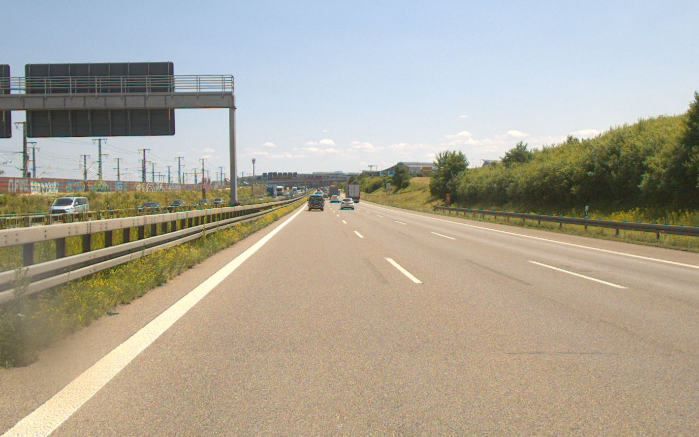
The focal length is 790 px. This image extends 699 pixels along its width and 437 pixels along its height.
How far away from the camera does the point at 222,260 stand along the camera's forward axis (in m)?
20.1

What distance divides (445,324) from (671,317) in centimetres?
339

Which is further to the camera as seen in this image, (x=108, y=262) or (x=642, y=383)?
(x=108, y=262)

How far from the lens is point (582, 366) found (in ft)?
25.2

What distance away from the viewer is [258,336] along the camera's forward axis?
29.8 feet

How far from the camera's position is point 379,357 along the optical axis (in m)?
7.97

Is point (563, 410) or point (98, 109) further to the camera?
point (98, 109)

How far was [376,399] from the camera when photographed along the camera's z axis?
6284mm

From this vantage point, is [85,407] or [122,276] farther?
[122,276]

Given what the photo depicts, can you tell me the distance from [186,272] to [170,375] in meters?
9.74

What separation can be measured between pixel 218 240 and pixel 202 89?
82.8 ft

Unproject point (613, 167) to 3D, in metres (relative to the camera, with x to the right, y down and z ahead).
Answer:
(19.42, -3.57, 58.99)

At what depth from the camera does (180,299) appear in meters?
12.2

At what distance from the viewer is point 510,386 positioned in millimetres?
6769

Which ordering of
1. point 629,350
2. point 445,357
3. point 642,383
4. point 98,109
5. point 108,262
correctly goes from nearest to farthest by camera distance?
1. point 642,383
2. point 445,357
3. point 629,350
4. point 108,262
5. point 98,109

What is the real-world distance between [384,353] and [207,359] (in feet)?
5.88

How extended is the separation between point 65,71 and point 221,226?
25.6m

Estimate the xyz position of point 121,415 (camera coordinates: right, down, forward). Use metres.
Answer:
(-1.64, 1.35, 5.70)

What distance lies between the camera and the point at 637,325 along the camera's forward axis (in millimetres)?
10370

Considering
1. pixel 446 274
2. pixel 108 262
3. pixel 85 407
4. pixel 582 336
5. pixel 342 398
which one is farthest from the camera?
pixel 446 274

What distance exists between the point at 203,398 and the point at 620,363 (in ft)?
13.4

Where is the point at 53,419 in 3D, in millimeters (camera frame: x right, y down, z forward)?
(-2090, 1349, 5599)

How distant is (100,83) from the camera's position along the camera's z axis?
4674cm
